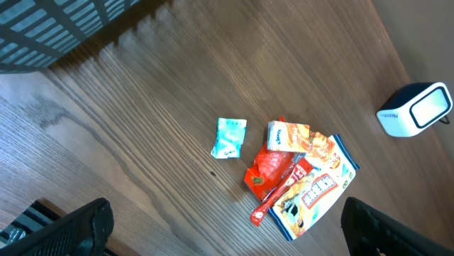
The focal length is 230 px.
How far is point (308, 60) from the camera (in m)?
0.472
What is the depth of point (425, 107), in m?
0.499
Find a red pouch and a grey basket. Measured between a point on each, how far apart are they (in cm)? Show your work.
Red pouch: at (270, 168), depth ≈ 42.9 cm
Grey basket: at (46, 25), depth ≈ 20.3 cm
Offset across the image ≈ 29.2 cm
Depth offset = 42.9 − 20.3 = 22.6 cm
Total distance = √(offset across the image² + depth offset²) = √(29.2² + 22.6²) = 36.9 cm
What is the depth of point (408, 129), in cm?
51.6
